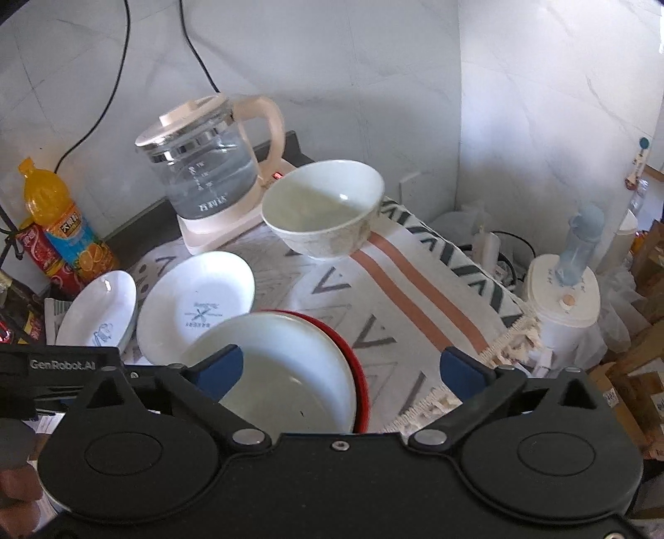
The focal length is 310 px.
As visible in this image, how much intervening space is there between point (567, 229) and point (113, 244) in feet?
3.57

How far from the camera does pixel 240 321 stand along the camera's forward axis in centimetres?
22.7

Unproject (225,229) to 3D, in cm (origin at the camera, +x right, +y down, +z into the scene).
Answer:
(-16.4, -6.3, 42.1)

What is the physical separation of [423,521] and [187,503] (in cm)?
3.7

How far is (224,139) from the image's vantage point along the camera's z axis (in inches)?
14.04

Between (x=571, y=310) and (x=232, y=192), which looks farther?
(x=571, y=310)

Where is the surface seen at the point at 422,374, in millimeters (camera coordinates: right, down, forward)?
(76, 94, 271)

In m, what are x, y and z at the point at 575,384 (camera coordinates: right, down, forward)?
(0.071, 0.034, 0.069)

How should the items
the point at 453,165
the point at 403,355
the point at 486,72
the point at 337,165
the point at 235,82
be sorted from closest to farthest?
1. the point at 403,355
2. the point at 337,165
3. the point at 235,82
4. the point at 486,72
5. the point at 453,165

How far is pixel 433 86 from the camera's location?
0.69 m

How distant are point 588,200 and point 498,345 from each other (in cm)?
62.1

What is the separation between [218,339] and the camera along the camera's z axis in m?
0.22

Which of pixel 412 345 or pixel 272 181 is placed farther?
pixel 272 181

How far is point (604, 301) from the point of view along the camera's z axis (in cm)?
62.4

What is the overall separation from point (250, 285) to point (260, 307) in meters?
0.03

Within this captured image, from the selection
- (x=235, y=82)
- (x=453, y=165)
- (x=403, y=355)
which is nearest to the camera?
(x=403, y=355)

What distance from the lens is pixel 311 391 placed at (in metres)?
0.25

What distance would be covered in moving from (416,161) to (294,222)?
1.879ft

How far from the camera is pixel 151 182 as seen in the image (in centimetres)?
47.0

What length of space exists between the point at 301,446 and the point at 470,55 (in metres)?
0.93

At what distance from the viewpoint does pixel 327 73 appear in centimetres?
52.9

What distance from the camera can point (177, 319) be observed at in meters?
0.35
